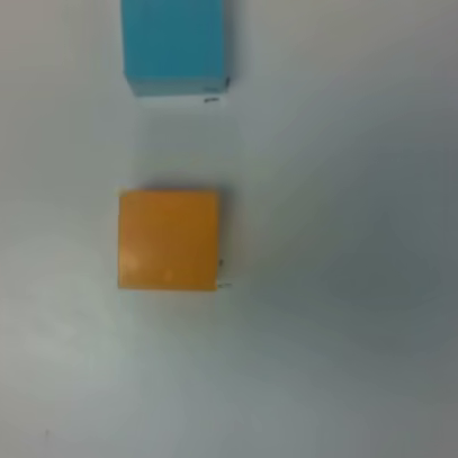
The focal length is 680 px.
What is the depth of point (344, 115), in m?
0.322
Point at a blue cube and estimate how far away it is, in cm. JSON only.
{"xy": [172, 44], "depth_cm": 28.0}
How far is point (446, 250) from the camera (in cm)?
32.4
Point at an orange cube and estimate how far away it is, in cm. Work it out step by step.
Pixel: (168, 238)
Opposite edges: (117, 240), (218, 240)
Span in pixels = 218 - 117 = 101 px
True span ≈ 4.2 cm
Depth = focal length · true span / span in pixels = 680 · 4.2 / 101 = 28.3 cm
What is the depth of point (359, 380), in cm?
32.6
